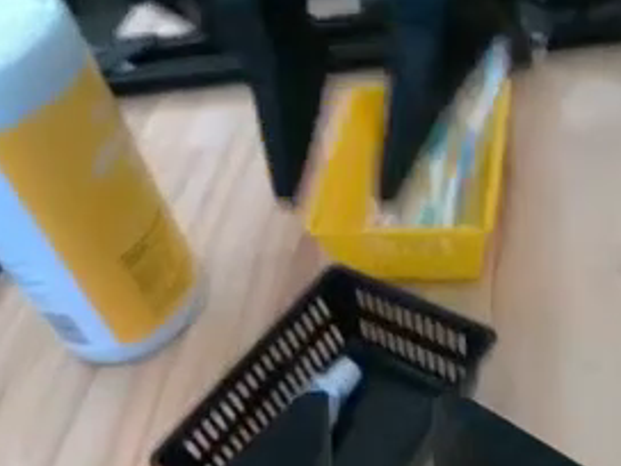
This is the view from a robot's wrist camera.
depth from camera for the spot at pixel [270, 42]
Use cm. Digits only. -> 27.1
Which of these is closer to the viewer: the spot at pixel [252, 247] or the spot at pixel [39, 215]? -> spot at pixel [39, 215]
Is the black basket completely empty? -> No, something white is inside.
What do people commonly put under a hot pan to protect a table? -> A trivet or heat-proof mat
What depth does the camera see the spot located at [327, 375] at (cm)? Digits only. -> 41.4
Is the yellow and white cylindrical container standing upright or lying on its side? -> Standing upright
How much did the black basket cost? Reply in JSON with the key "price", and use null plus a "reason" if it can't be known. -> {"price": null, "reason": "The photo can't show what the black basket cost."}
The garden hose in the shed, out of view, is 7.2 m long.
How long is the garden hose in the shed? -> 7.2 m
